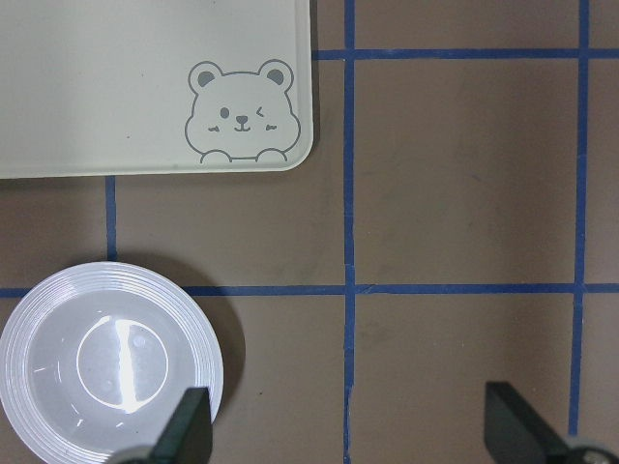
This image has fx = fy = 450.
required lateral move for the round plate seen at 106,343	Left
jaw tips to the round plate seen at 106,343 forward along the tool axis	0.294 metres
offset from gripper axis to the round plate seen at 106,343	Left 0.224 metres, down 0.091 metres
